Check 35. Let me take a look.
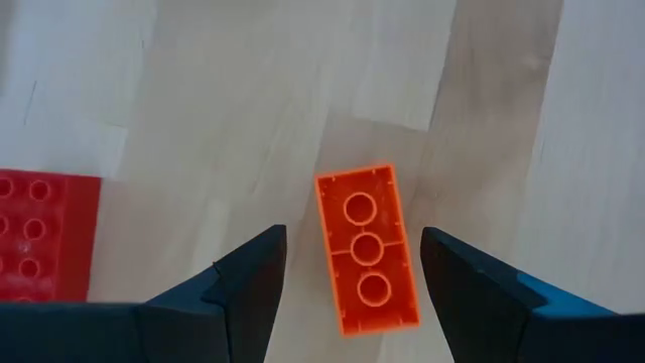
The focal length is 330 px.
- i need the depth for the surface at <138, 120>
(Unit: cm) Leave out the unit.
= 16
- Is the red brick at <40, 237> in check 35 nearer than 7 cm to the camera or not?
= No
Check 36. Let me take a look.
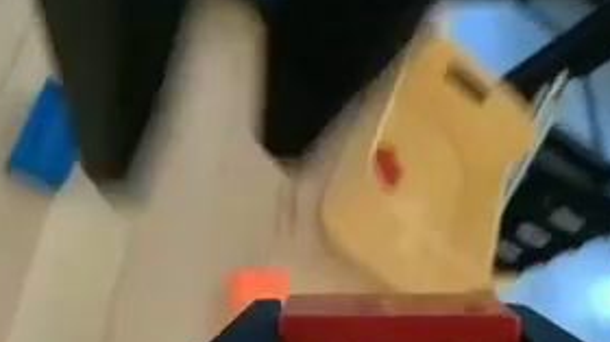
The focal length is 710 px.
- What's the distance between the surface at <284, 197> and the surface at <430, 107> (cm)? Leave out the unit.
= 18
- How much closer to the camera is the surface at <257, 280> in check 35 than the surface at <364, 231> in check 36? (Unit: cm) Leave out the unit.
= 40
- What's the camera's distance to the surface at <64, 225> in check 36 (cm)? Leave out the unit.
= 40
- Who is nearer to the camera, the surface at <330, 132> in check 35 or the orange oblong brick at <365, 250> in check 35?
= orange oblong brick at <365, 250> in check 35
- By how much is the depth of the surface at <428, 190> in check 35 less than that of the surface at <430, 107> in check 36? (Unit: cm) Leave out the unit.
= 47
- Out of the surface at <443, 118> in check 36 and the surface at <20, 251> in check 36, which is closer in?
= surface at <20, 251> in check 36
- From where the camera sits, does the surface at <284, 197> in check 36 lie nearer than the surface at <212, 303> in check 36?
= No
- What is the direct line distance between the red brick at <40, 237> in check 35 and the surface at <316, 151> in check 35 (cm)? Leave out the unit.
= 12
